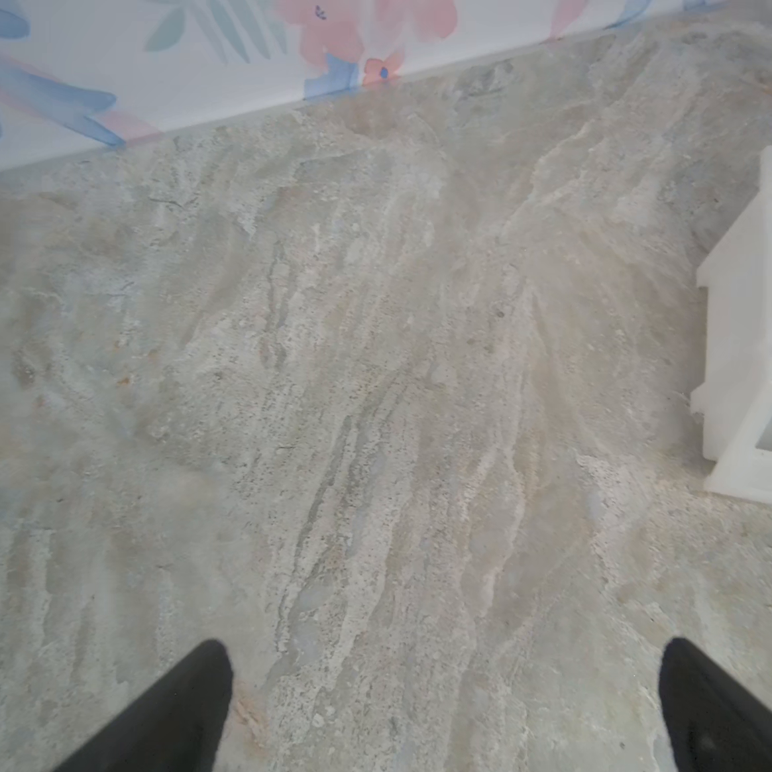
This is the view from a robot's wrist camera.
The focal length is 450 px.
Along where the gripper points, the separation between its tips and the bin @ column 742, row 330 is 16 cm.
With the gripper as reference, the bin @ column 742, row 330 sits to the right.
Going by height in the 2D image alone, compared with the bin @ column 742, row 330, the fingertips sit lower.
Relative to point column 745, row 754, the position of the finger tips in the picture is higher.
